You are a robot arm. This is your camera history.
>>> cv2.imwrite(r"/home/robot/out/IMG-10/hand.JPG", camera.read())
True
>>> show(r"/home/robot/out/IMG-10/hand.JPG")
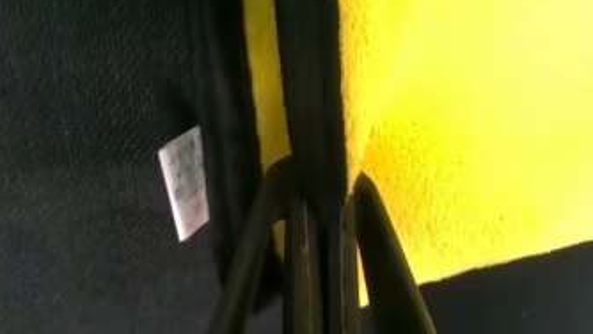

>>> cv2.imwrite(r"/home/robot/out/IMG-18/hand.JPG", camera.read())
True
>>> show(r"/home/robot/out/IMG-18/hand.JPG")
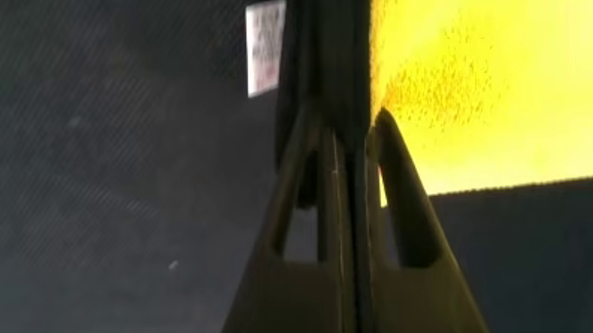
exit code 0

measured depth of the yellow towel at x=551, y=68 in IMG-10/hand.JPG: 7 inches.
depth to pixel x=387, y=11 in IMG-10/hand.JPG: 5 inches.
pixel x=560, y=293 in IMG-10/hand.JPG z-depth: 8 inches.
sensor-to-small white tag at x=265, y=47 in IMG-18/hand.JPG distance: 6 inches.
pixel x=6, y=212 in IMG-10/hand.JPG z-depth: 5 inches.
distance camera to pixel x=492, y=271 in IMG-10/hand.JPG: 8 inches.
